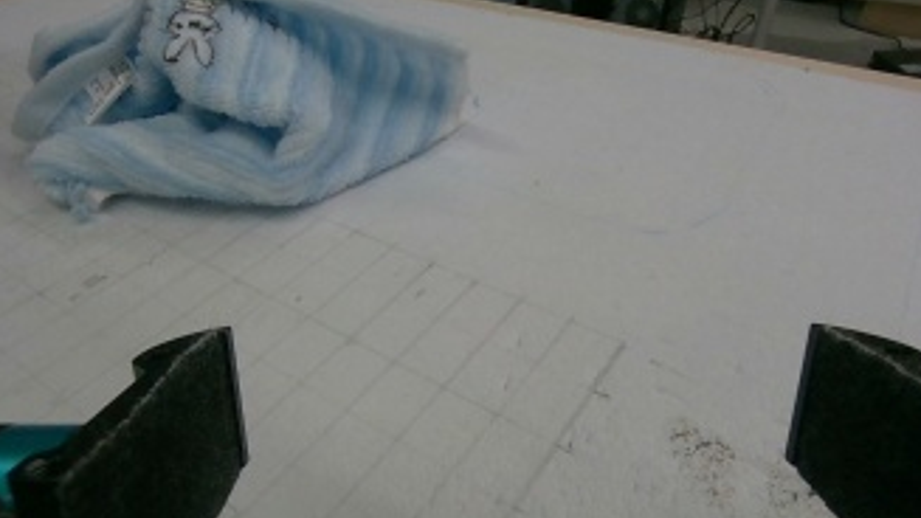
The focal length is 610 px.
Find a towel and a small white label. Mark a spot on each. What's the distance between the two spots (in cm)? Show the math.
Towel: at (240, 97), depth ≈ 23.9 cm
Small white label: at (108, 83), depth ≈ 26.6 cm
Offset across the image ≈ 6.9 cm
Depth offset = 26.6 - 23.9 = 2.7 cm
Distance = √(offset across the image² + depth offset²) = √(6.9² + 2.7²) = 7.4 cm
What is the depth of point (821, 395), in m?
0.09
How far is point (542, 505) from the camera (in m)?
0.16
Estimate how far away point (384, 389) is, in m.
0.19
